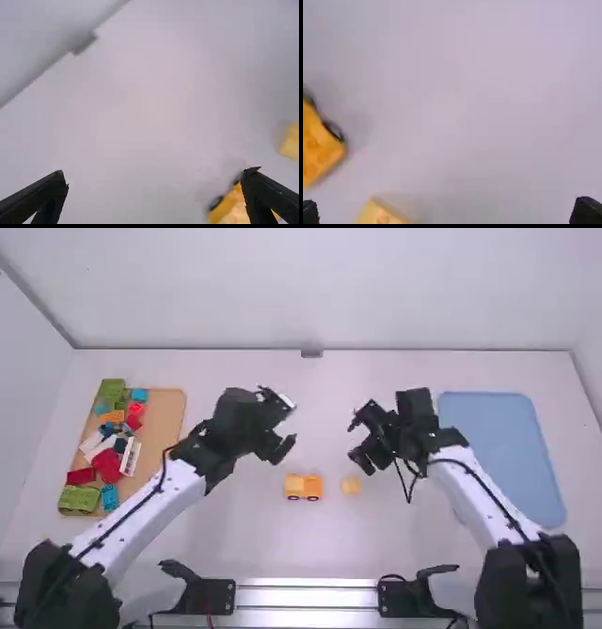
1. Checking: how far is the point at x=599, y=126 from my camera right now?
0.260 m.
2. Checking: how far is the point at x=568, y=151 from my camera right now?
0.253 m.
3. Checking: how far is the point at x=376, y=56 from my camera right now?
0.272 m.
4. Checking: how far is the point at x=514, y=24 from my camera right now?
0.285 m.
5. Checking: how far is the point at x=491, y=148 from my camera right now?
0.252 m.
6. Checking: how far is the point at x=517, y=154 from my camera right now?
0.251 m.
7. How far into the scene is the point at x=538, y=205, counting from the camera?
0.240 m.
